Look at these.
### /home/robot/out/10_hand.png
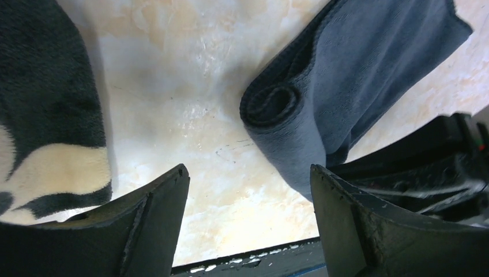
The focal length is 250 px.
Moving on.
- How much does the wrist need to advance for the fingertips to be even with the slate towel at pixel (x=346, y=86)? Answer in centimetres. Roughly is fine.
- About 9 cm along the axis.
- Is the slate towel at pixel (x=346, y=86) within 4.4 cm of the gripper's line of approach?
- No.
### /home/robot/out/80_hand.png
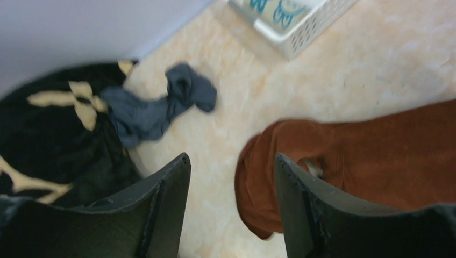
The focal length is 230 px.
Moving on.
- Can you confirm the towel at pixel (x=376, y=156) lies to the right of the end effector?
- Yes.
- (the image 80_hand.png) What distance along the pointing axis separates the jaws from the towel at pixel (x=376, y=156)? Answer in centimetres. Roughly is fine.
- Close to 11 cm.
